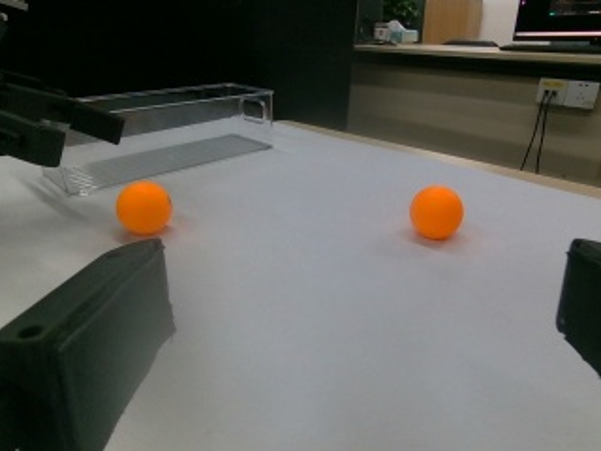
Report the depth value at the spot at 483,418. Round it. 17cm
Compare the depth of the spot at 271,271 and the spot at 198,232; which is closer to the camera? the spot at 271,271
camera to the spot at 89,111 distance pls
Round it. 34cm
